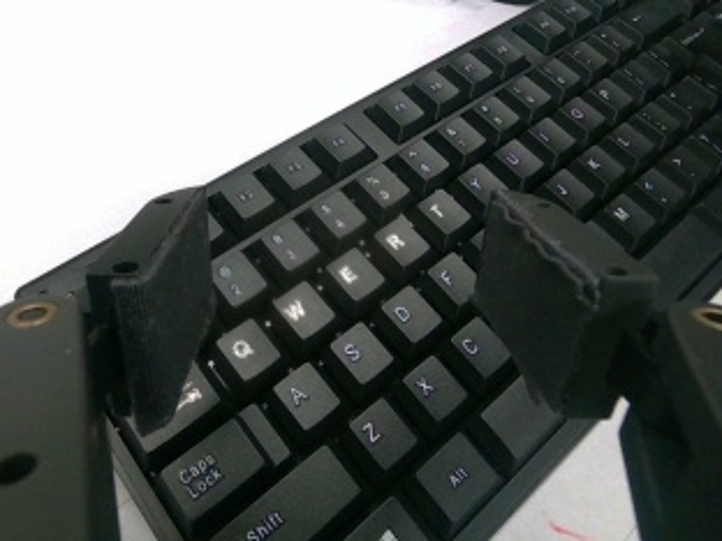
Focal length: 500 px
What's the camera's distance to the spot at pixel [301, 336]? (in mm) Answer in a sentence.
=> Seen from the camera, the spot at pixel [301, 336] lies at a depth of 134 millimeters.
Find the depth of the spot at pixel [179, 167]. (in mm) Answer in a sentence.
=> The spot at pixel [179, 167] is at a depth of 179 millimeters.
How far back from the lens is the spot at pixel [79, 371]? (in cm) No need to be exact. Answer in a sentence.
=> The z-distance from the camera to the spot at pixel [79, 371] is 6 centimeters.
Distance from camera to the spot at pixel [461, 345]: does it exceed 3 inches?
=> yep
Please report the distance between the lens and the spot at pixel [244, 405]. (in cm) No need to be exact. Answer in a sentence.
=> From the viewpoint of this photo, the spot at pixel [244, 405] is 13 centimeters away.
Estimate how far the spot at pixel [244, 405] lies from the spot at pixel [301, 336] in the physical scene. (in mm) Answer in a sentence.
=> Measured point to point, the spot at pixel [301, 336] and the spot at pixel [244, 405] are 24 millimeters apart.
